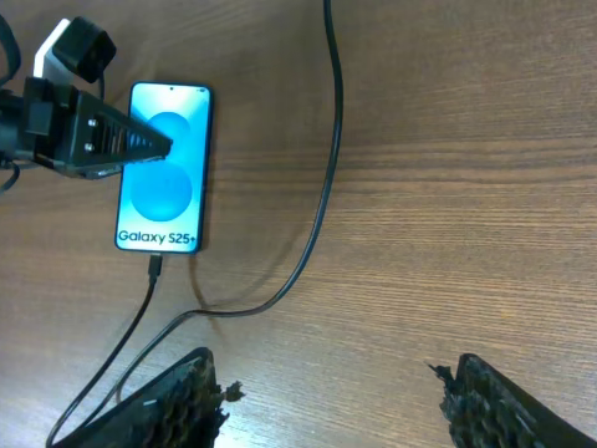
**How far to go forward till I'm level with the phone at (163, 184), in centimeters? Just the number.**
27.7

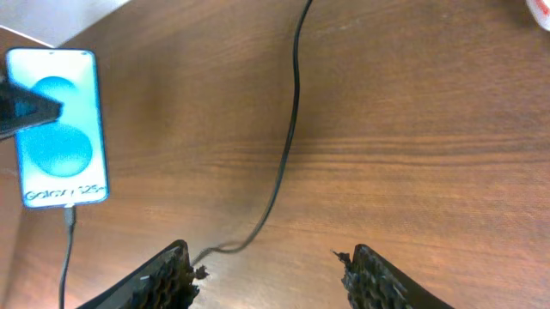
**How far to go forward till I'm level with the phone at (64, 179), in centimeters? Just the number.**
17.0

